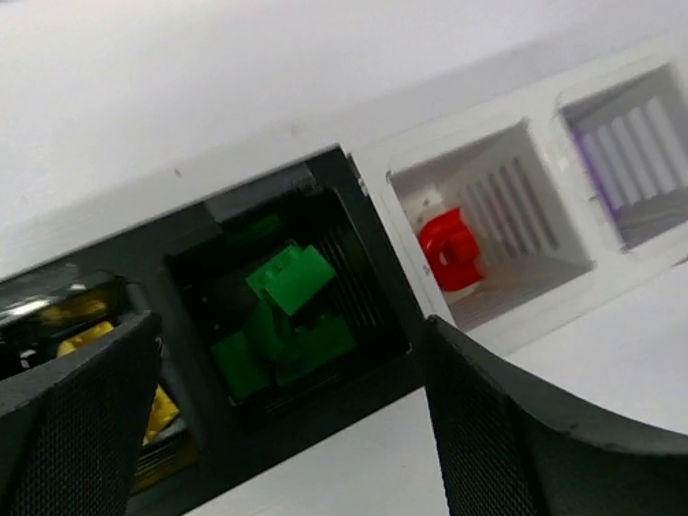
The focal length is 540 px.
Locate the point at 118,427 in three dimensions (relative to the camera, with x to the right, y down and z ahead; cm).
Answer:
(-4.9, 3.7, 11.4)

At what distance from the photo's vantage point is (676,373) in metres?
0.405

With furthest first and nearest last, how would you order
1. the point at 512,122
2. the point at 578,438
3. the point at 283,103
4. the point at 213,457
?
the point at 283,103
the point at 512,122
the point at 213,457
the point at 578,438

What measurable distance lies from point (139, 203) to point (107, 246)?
140 mm

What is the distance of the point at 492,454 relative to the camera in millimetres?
92

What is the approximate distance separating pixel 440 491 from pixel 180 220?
251 mm

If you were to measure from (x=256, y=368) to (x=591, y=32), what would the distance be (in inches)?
14.75

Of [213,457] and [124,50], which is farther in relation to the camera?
[124,50]

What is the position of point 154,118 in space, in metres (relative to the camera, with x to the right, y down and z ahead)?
(-0.123, -0.091, 0.342)

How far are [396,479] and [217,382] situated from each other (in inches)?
7.39

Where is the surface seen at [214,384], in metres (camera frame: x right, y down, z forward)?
(-0.049, 0.048, 0.201)

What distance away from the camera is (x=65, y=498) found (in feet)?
0.296

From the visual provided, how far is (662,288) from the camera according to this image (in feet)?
1.358

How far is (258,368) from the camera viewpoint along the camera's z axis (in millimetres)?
275

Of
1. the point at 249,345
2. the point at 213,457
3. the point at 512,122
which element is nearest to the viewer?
the point at 213,457

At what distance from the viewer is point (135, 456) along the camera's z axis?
4.92 inches

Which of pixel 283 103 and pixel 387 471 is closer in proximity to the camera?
pixel 387 471

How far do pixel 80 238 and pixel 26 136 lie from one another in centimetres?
7.3

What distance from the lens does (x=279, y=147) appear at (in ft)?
1.177

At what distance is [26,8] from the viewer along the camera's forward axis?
33.2 cm

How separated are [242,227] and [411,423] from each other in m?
0.198

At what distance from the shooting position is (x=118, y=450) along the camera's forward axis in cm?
11.5

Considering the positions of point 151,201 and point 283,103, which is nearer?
point 151,201
